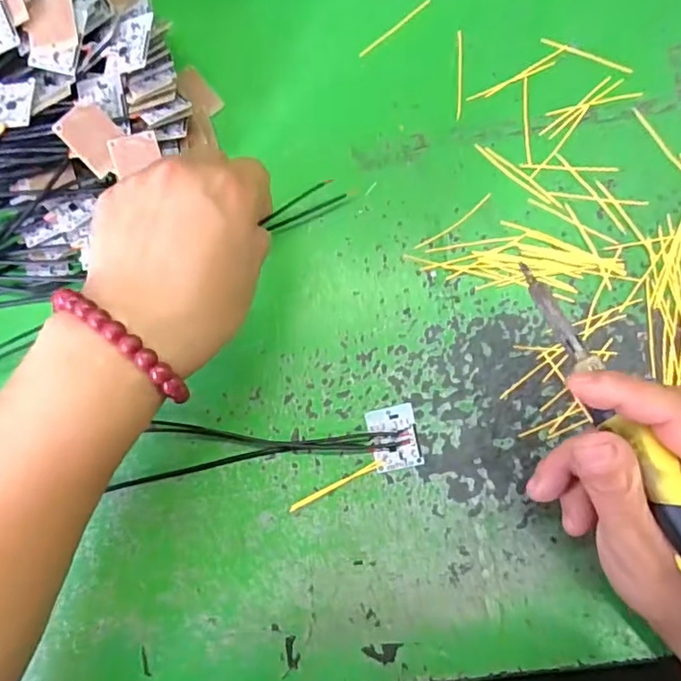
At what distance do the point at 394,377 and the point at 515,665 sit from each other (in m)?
0.15

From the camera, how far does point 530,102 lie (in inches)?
12.82

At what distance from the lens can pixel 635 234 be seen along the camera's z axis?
0.31 m

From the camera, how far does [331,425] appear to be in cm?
29.9

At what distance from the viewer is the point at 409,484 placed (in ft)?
0.96

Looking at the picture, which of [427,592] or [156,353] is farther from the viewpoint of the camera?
[427,592]

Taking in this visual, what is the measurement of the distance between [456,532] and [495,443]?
49 mm

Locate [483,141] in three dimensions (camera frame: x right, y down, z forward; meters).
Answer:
(0.079, -0.110, 0.322)

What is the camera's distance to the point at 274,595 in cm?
28.6

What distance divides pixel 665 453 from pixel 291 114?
0.841ft

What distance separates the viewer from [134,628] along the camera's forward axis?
28.6cm

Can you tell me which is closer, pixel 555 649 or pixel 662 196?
pixel 555 649

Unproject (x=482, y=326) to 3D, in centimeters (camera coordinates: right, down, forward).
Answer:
(7.5, -0.7, 30.5)

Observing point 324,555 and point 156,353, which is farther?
point 324,555

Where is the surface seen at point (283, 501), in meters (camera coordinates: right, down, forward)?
(-0.030, 0.083, 0.294)

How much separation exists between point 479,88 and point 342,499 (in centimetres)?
23.9

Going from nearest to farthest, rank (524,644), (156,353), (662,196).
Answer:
(156,353) → (524,644) → (662,196)

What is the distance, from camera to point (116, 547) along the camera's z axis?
0.962ft

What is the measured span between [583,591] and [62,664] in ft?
0.86

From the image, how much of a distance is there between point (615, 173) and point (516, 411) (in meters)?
0.14

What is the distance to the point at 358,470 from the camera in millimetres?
294

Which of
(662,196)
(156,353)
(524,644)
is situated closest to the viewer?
(156,353)

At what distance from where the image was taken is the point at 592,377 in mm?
220
